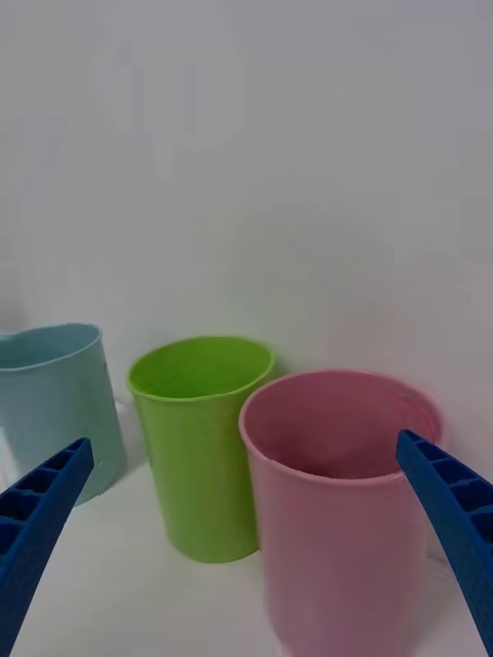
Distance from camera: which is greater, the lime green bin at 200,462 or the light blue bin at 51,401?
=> The light blue bin.
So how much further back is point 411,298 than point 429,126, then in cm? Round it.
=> Approx. 5 cm.
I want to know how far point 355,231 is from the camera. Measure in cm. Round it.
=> Approx. 39 cm.
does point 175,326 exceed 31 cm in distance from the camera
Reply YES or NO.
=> YES.
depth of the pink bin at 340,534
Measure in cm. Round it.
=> Approx. 28 cm.
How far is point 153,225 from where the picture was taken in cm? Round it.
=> Approx. 56 cm.
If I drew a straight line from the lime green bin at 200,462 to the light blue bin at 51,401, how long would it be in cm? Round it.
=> Approx. 23 cm.
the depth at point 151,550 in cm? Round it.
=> Approx. 49 cm.
